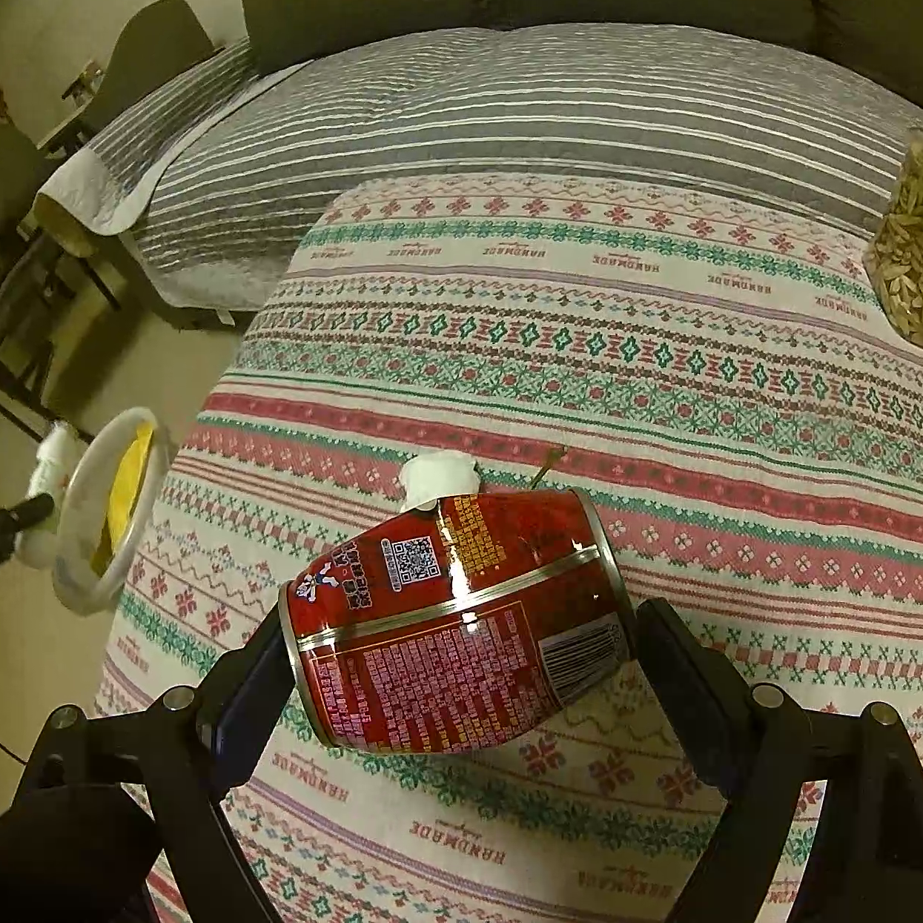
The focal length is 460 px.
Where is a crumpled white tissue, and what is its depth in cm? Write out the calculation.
Pixel: (440, 479)
Edges: (400, 485), (478, 470)
Apparent size = sqrt((478 - 400)^2 + (485 - 470)^2) = 79 px
Real size: about 3.4 cm
Distance from the camera = focal length * real size / apparent size = 460 * 3.4 / 79 = 19.8 cm
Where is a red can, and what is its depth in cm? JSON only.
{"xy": [457, 627], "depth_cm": 9.3}
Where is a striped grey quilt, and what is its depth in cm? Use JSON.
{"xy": [471, 130], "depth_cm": 30.5}
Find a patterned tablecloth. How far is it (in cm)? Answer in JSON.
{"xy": [694, 375], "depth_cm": 20.4}
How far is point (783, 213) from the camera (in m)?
0.23
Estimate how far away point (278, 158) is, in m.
0.38
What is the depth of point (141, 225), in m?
0.50
